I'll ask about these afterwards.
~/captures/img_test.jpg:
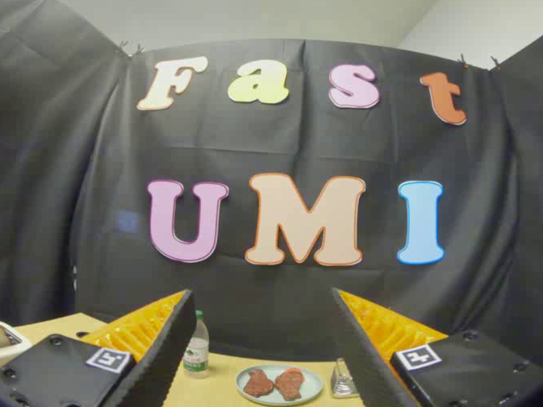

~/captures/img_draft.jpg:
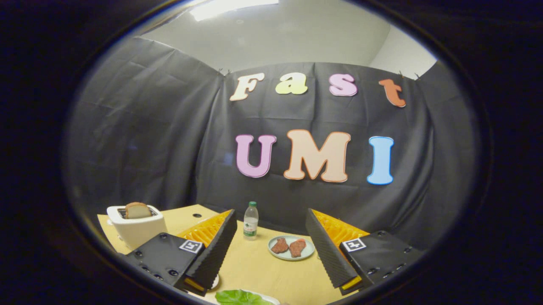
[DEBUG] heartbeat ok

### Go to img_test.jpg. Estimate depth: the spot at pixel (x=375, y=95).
About 34.0 inches

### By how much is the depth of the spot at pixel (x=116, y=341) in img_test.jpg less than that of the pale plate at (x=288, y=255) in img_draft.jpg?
13.3 inches

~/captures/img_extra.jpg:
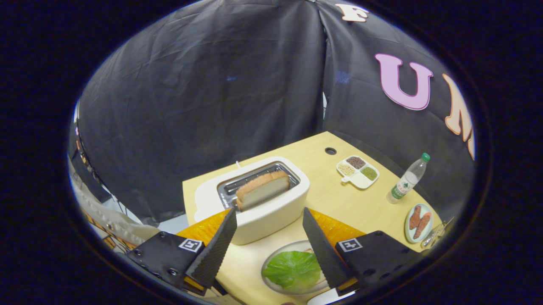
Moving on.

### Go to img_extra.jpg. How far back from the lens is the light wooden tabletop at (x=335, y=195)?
About 16.1 inches

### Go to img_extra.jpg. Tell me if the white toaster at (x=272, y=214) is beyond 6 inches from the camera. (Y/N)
Y

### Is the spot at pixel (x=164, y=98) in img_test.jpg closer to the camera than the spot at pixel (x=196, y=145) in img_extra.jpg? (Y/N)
N

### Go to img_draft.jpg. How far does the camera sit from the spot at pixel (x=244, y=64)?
About 48.8 inches

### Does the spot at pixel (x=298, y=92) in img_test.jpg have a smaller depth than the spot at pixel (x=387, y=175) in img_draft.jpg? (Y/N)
N

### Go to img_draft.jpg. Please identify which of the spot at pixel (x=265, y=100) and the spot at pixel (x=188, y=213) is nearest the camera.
The spot at pixel (x=188, y=213)

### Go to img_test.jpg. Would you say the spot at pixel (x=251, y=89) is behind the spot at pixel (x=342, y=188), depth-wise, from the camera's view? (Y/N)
Y

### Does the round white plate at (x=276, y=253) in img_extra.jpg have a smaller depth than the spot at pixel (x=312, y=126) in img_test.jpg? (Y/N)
Y

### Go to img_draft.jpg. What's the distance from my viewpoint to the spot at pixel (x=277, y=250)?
About 17.4 inches

